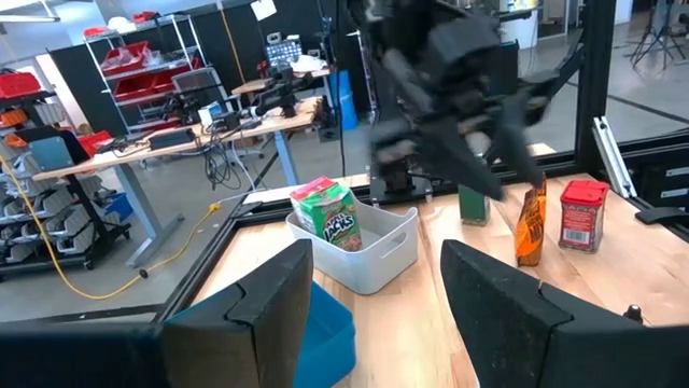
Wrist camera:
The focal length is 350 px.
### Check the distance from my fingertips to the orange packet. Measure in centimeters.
It measures 41.8 cm.

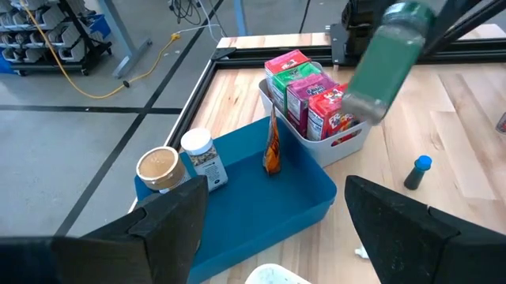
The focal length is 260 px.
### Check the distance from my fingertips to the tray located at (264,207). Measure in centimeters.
It measures 30.6 cm.

